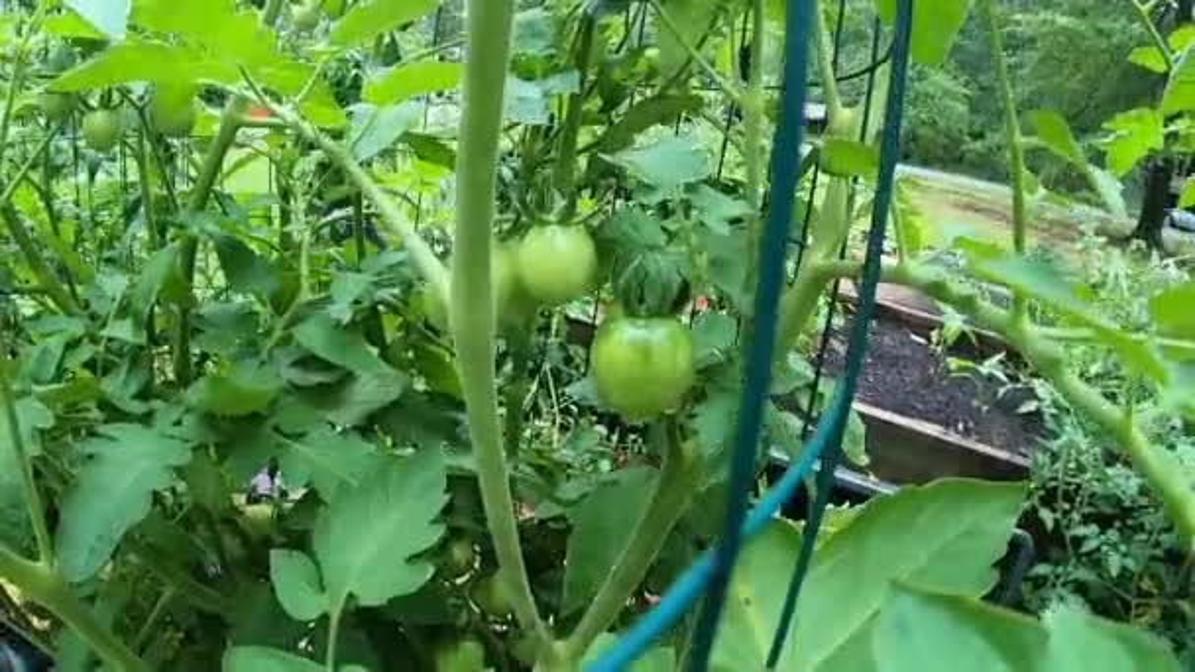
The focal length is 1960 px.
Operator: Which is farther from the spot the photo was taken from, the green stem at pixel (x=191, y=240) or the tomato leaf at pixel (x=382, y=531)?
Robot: The green stem.
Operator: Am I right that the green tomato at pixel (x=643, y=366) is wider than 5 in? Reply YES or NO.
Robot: NO.
